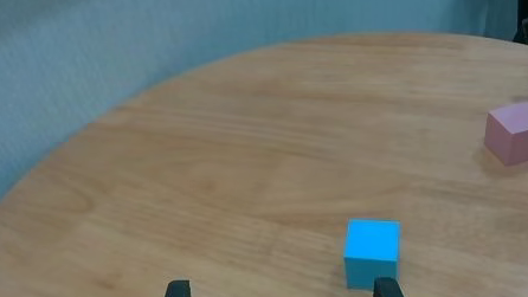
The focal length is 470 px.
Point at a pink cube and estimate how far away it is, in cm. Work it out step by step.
Pixel: (516, 134)
Opposite edges: (511, 104), (524, 160)
Span in pixels = sqrt((524 - 511)^2 + (160 - 104)^2) = 57 px
Physical span ≈ 4.1 cm
Distance from the camera = focal length * physical span / span in pixels = 470 * 4.1 / 57 = 33.8 cm
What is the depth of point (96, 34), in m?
0.487
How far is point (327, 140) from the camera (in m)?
0.402
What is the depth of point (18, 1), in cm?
42.2
